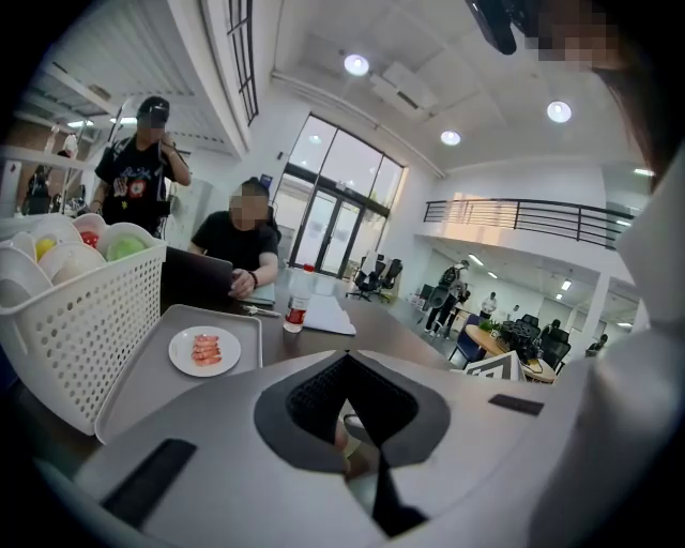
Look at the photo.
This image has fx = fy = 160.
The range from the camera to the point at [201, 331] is 0.288m.
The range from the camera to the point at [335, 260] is 4.870m.
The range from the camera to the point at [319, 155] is 3.844m.
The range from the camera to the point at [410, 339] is 0.709m.
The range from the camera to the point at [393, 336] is 0.697m.
